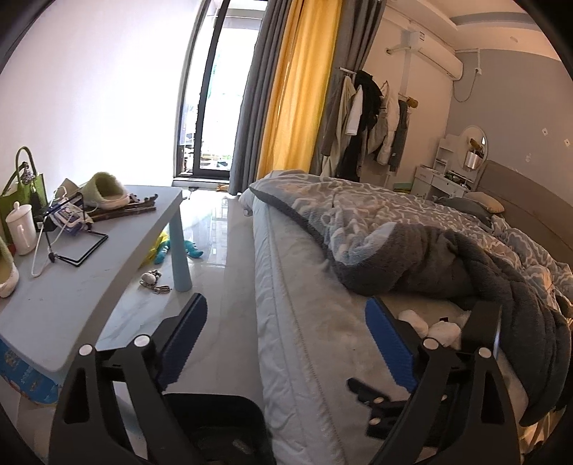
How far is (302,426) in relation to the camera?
0.216 meters

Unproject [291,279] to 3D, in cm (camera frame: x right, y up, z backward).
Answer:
(1.4, -8.5, -44.8)

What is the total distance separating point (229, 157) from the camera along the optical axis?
2121 mm

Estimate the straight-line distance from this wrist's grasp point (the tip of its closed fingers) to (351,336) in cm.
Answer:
24.3

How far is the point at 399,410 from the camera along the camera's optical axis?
12.1cm

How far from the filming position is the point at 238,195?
2010 mm

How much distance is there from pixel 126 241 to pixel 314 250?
0.453 meters

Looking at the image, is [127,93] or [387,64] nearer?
[127,93]

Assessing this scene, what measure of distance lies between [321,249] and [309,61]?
1792mm

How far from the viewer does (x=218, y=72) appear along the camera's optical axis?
162.4 cm

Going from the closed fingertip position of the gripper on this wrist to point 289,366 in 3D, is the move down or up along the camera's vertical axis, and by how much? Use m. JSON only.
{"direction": "down", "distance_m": 0.169}

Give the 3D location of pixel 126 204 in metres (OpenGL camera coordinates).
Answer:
(-0.432, 0.092, -0.484)

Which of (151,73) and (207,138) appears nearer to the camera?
(151,73)

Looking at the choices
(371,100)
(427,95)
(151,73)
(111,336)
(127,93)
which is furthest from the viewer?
(427,95)

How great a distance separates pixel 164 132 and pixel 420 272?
2035mm

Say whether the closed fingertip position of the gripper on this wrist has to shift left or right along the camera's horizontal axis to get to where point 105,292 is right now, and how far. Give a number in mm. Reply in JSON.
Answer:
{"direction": "left", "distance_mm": 303}

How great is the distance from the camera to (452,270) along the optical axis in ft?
1.370

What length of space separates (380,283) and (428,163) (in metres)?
2.518

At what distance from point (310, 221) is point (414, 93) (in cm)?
231.8

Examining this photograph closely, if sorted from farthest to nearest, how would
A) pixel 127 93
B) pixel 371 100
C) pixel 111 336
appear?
pixel 371 100 → pixel 127 93 → pixel 111 336

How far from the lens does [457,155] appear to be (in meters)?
1.771

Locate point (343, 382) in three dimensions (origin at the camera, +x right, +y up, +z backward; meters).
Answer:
(0.079, -0.193, -0.240)

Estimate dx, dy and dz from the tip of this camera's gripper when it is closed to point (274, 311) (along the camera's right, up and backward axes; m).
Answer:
(-0.021, -0.117, -0.306)

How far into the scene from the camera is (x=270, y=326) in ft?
1.393

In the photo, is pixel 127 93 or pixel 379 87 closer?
pixel 127 93

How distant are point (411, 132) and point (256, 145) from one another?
1687mm

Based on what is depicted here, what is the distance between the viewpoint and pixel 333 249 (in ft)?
1.458
